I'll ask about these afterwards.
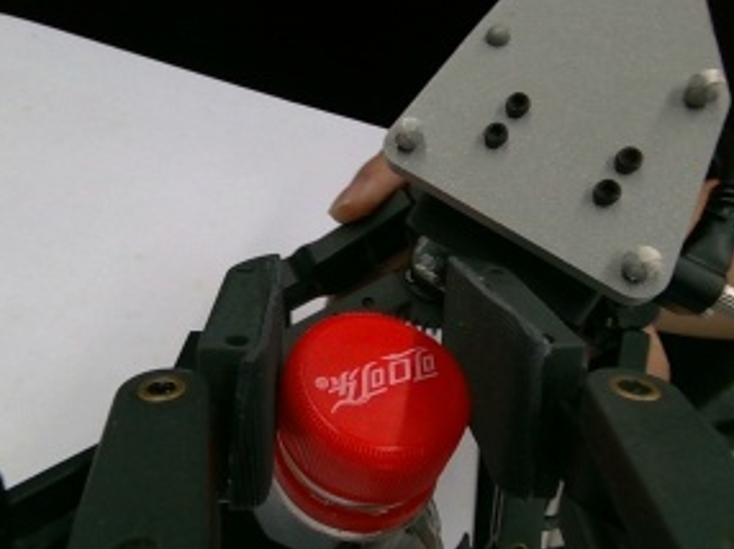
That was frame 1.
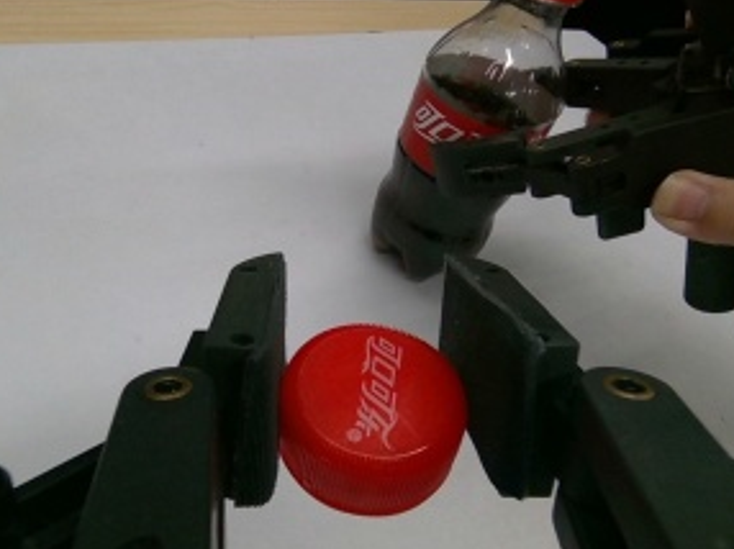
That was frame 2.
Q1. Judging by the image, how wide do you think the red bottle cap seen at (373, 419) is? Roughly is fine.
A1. 3 centimeters

